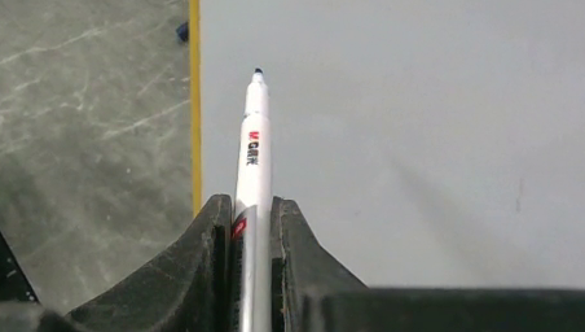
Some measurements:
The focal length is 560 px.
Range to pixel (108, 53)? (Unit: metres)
0.556 m
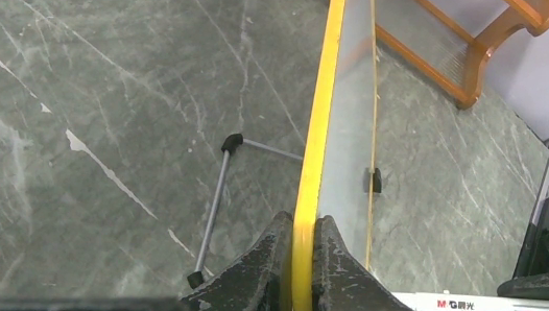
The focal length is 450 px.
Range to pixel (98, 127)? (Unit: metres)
0.390 m
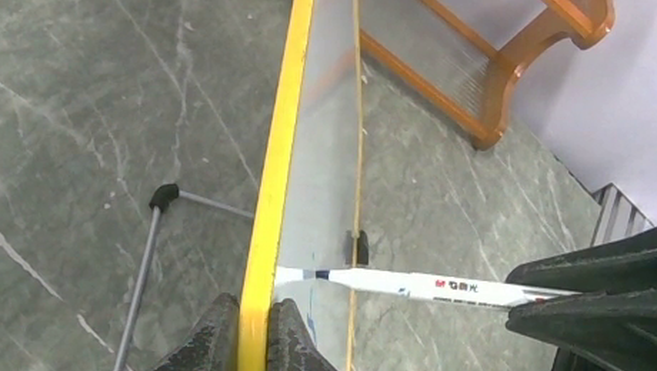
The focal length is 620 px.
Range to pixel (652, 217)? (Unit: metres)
0.857 m
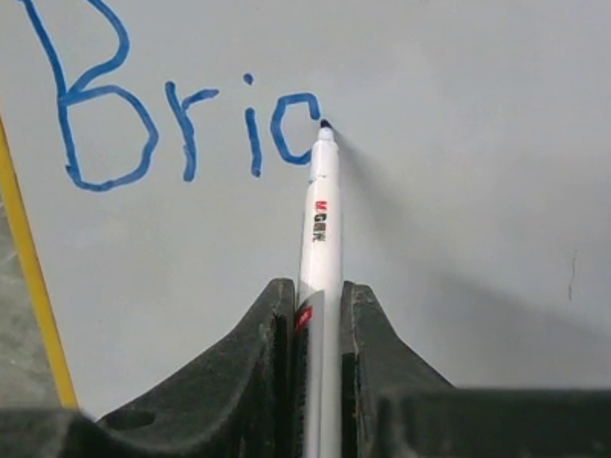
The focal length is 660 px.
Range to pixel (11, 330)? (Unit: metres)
0.368 m
